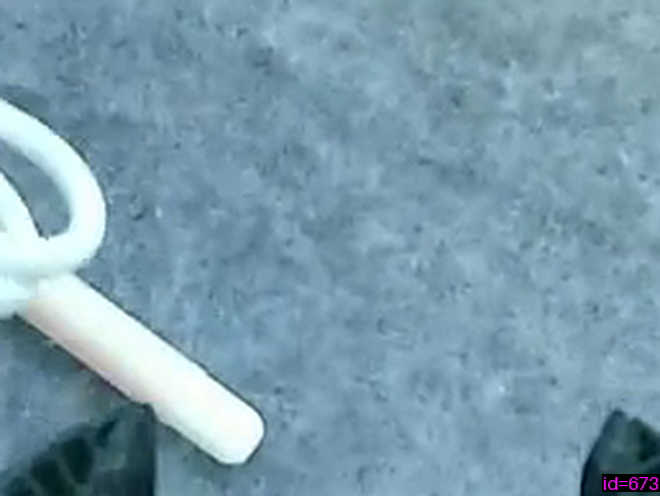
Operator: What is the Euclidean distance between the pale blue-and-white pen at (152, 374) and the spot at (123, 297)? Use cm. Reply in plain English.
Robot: As the crow flies, the pale blue-and-white pen at (152, 374) to the spot at (123, 297) is 1.9 cm.
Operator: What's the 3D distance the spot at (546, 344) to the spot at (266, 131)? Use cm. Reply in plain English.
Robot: Taking depth into account, the spot at (546, 344) and the spot at (266, 131) are 6.7 cm apart.
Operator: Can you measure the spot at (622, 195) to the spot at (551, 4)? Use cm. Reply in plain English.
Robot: The spot at (622, 195) and the spot at (551, 4) are 4.1 cm apart.
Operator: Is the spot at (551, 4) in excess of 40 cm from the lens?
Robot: no
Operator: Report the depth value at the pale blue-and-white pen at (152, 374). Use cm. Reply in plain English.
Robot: Measured from the camera, the pale blue-and-white pen at (152, 374) is 20.7 cm away.
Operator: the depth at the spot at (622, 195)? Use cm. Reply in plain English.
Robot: The spot at (622, 195) sits 22.6 cm from the camera.
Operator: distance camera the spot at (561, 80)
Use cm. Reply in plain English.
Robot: The camera is separated from the spot at (561, 80) by 23.1 cm.
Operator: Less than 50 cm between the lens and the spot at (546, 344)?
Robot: yes
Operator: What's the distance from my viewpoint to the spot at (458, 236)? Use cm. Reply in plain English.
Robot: The spot at (458, 236) appears at a camera distance of 22.3 cm.
